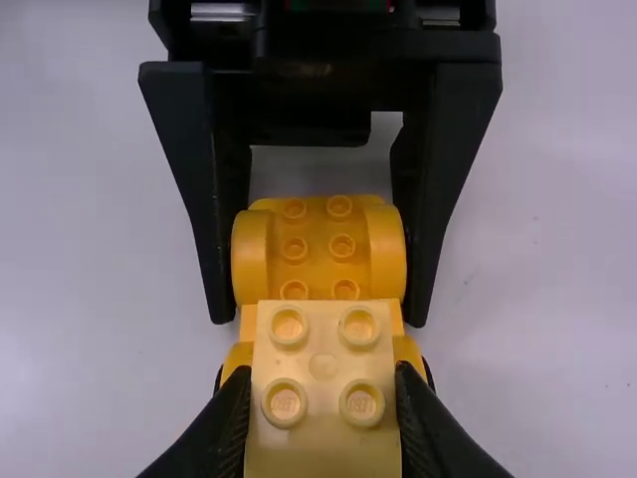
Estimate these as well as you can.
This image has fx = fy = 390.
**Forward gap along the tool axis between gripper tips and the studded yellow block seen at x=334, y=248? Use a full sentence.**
Along the gripper's pointing direction, the studded yellow block seen at x=334, y=248 lies ahead of the fingertips by 1.4 in.

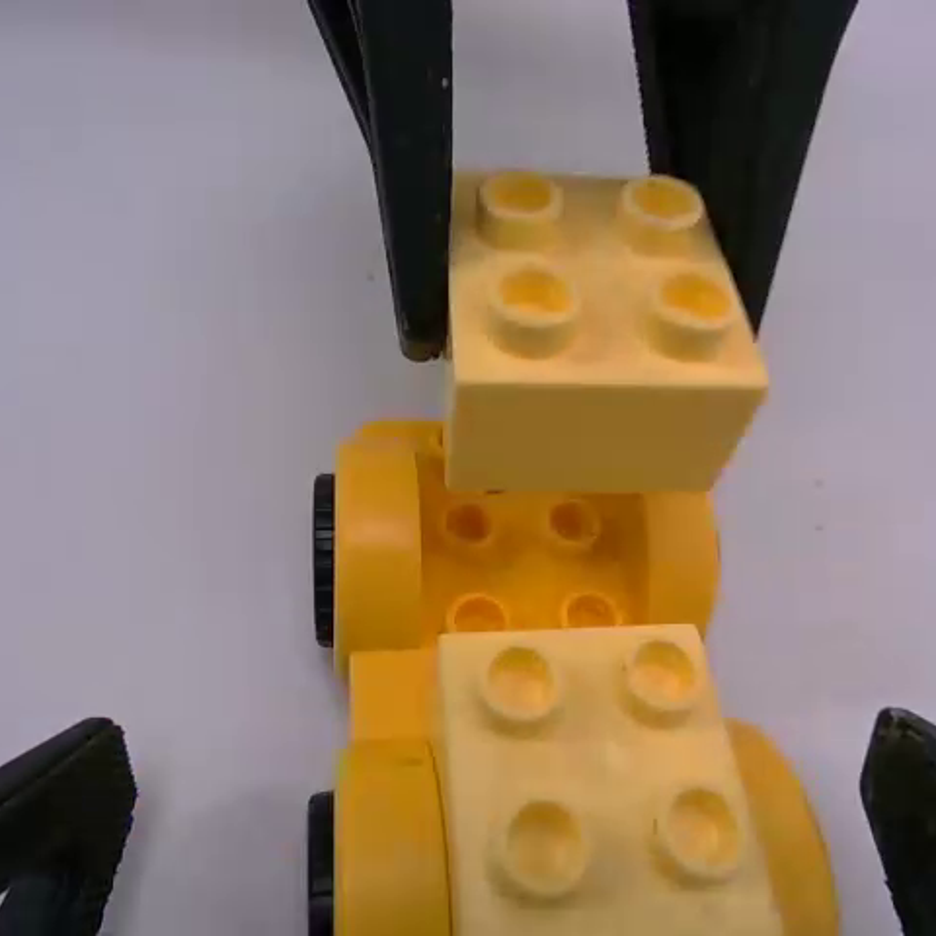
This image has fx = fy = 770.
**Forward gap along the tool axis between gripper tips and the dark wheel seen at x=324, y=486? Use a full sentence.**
Along the gripper's pointing direction, the dark wheel seen at x=324, y=486 lies ahead of the fingertips by 1.3 in.

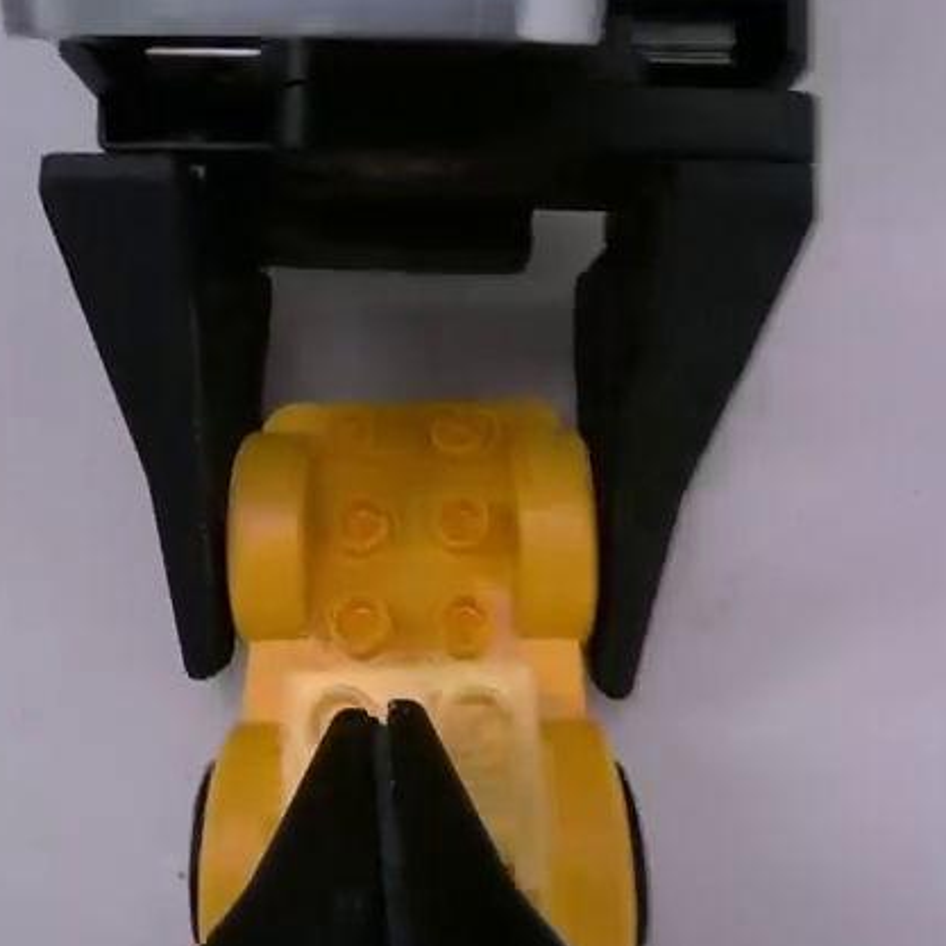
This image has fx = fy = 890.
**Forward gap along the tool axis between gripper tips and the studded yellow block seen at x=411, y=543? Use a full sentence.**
Along the gripper's pointing direction, the studded yellow block seen at x=411, y=543 lies ahead of the fingertips by 1.7 in.

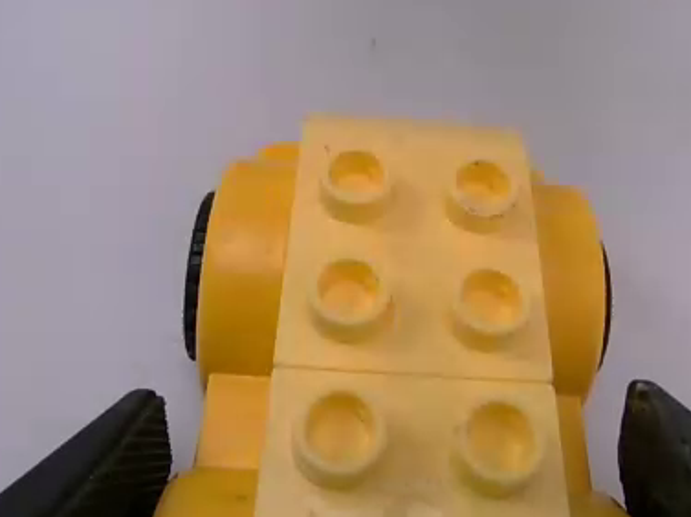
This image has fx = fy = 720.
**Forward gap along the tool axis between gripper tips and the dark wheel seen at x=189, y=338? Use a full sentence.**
Along the gripper's pointing direction, the dark wheel seen at x=189, y=338 lies ahead of the fingertips by 0.6 in.

